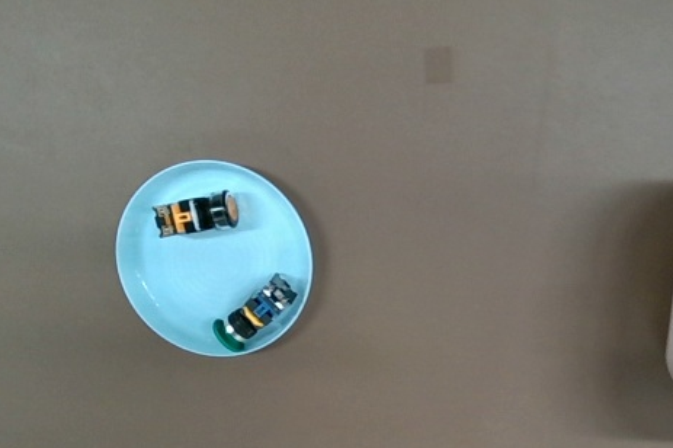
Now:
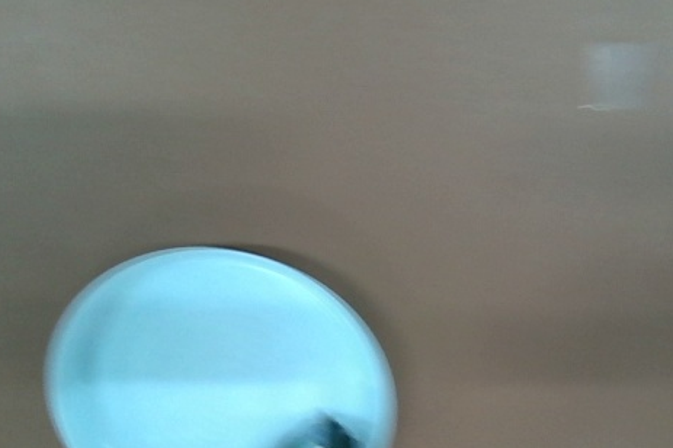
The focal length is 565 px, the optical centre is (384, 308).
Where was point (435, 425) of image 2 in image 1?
[347, 288]
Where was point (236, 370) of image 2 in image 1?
[225, 245]
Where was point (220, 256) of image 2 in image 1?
[217, 172]
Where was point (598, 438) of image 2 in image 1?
[454, 301]
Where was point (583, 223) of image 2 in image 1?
[428, 154]
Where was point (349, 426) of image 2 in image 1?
[292, 285]
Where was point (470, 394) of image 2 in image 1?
[368, 267]
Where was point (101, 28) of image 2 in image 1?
[160, 47]
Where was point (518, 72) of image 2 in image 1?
[381, 67]
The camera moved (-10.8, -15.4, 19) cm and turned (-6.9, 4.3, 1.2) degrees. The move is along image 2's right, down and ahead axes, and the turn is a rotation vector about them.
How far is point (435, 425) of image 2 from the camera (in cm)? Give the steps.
Same point in image 1: (347, 288)
Lens distortion: small
Without the rotation = (347, 288) rotated by (6.9, -4.3, -1.2) degrees = (302, 220)
Disparity in y = 220 - 425 = -205 px
Pixels from centre = 220 - 308 = -88 px
Depth = (focal length * move down - pixels from centre * move ahead) / disparity = (565 * (-15.4) - (-88) * 19) / (-205) = (-8701 - (-1672)) / (-205) = -7029 / (-205) = 34.3 cm
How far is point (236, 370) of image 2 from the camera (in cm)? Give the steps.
Same point in image 1: (225, 245)
Lens distortion: small
Without the rotation = (225, 245) rotated by (6.9, -4.3, -1.2) degrees = (172, 176)
Disparity in y = 176 - 370 = -194 px
Pixels from centre = 176 - 308 = -132 px
Depth = (focal length * move down - pixels from centre * move ahead) / disparity = (565 * (-15.4) - (-132) * 19) / (-194) = (-8701 - (-2508)) / (-194) = -6193 / (-194) = 31.9 cm
